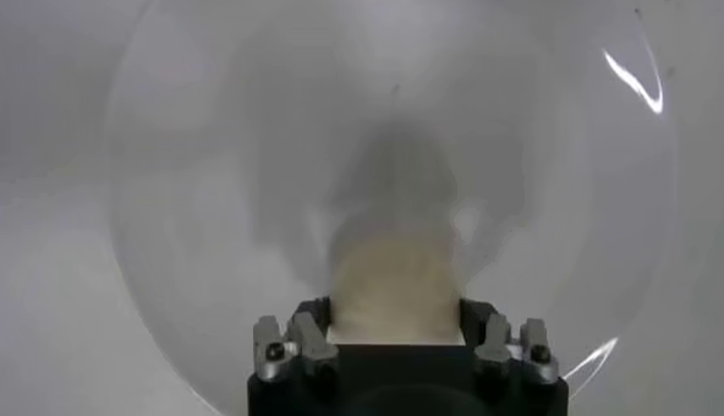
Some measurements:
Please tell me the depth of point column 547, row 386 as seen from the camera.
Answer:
~13.8 cm
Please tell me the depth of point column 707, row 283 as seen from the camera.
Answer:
~26.4 cm
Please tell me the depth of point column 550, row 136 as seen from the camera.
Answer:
~24.5 cm
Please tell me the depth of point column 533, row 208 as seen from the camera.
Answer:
~24.7 cm
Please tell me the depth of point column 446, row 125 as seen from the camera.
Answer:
~23.8 cm
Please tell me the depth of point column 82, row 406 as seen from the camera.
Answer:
~22.9 cm
